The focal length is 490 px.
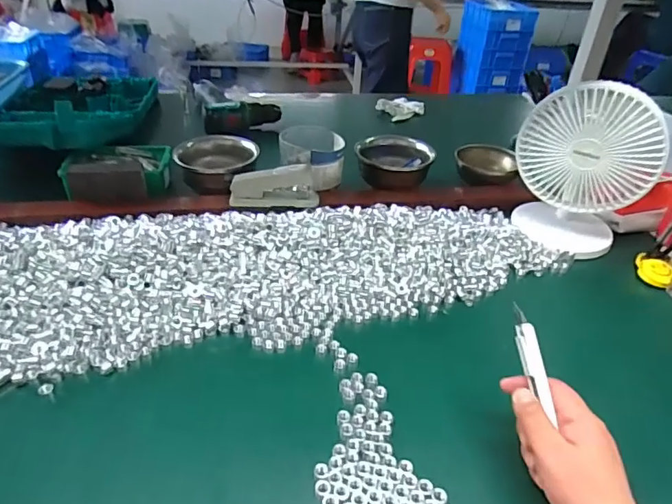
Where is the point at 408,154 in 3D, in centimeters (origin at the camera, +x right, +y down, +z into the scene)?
(12.0, -16.2, 80.6)

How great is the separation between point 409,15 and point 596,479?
6.729 ft

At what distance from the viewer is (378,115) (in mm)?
1144

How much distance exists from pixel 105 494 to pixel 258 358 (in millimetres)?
175

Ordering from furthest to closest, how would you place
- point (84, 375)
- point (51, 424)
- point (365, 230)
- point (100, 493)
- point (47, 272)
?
point (365, 230), point (47, 272), point (84, 375), point (51, 424), point (100, 493)

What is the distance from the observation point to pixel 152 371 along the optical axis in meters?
0.480

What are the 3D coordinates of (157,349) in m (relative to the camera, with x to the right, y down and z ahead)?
(-0.182, 0.100, 0.496)

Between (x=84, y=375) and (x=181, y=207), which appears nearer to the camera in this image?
(x=84, y=375)

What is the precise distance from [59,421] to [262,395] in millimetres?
175

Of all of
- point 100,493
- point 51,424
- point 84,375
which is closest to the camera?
point 100,493

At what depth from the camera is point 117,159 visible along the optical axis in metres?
0.743

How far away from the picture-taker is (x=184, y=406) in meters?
0.444

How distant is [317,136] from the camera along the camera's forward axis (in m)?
0.799

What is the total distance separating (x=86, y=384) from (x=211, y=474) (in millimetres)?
162

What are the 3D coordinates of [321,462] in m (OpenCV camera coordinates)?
(-0.012, 0.170, 0.392)

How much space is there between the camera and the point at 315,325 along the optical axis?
1.728 ft

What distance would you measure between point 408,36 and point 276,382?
1.966 meters

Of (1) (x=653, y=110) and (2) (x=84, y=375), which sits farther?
(1) (x=653, y=110)

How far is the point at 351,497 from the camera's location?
1.214 ft

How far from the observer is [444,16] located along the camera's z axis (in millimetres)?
2034

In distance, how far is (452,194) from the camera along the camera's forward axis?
0.820 metres

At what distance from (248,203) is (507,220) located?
1.243 feet

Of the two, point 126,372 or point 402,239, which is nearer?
point 126,372
